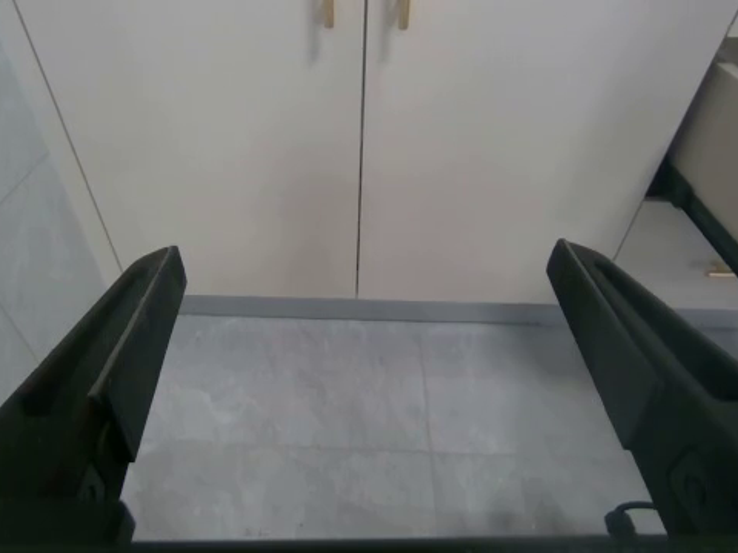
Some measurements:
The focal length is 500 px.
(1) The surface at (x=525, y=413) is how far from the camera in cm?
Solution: I'd estimate 89.4 cm.
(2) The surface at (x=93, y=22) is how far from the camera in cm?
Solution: I'd estimate 57.7 cm.
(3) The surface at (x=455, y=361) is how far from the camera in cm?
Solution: I'd estimate 97.1 cm.
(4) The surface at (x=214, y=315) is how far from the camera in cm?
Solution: I'd estimate 102.2 cm.
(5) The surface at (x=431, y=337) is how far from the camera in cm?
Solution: I'd estimate 101.2 cm.
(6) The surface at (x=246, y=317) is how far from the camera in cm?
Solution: I'd estimate 102.6 cm.
